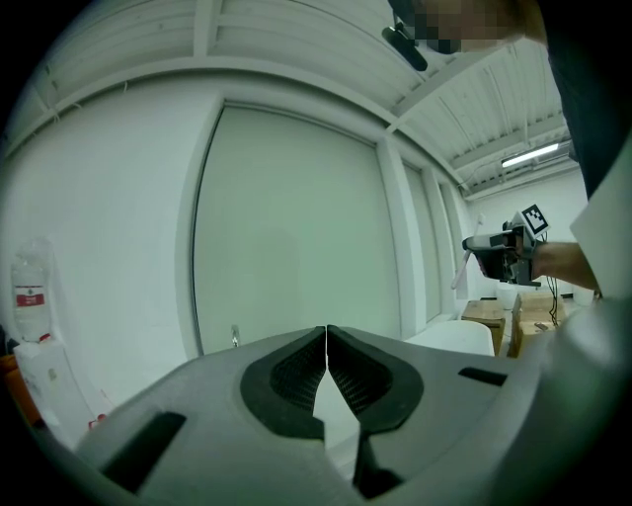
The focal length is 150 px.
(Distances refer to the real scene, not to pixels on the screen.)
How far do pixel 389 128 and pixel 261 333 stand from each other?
88.04 inches

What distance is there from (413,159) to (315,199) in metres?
1.757

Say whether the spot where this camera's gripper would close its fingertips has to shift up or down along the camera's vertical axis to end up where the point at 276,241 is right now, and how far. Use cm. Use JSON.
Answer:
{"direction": "up", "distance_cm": 11.7}

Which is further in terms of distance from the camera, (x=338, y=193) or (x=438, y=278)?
(x=438, y=278)

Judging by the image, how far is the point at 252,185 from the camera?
0.836 metres

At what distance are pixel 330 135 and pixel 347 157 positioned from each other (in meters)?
0.267

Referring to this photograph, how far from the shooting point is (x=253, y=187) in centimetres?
83.7

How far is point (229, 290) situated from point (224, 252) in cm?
20.4

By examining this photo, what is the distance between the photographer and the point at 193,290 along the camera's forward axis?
0.630m

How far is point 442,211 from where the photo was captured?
1699 millimetres

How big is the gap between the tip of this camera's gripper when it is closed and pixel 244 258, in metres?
0.781

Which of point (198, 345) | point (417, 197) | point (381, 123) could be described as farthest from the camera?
point (417, 197)

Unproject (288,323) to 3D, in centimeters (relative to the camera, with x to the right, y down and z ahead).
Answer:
(-17.4, 42.2, 82.6)

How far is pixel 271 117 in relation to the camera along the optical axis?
0.944 meters

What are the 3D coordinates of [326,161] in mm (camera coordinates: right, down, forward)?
(67, -745, 1113)

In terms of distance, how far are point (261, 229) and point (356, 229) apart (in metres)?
0.710

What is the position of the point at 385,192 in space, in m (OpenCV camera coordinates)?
(0.688, -0.616, 1.392)

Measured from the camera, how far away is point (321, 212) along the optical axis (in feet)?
3.355

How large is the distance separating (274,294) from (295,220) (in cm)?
46.6

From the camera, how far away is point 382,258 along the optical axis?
123.6 centimetres

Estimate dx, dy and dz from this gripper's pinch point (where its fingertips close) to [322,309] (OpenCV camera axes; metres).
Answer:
(0.019, 0.318, 0.819)

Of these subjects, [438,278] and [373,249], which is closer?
[373,249]

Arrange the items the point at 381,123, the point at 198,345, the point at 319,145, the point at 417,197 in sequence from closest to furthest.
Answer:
the point at 198,345, the point at 319,145, the point at 381,123, the point at 417,197

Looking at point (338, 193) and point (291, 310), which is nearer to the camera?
point (291, 310)

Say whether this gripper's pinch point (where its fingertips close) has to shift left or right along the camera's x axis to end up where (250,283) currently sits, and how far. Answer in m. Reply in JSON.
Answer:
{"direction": "left", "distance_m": 0.380}

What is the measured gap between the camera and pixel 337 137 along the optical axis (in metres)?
1.216

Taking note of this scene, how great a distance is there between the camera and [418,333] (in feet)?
3.755
